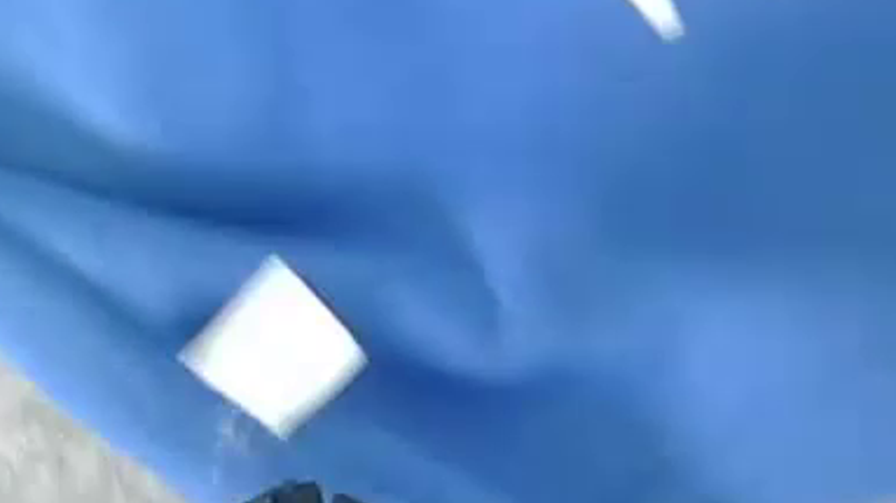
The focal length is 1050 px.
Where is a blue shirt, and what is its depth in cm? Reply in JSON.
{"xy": [443, 134], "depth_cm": 16.3}
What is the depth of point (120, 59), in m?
0.158
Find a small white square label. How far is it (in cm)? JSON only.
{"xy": [274, 347], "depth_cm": 18.4}
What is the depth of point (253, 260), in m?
0.177
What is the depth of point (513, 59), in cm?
15.5
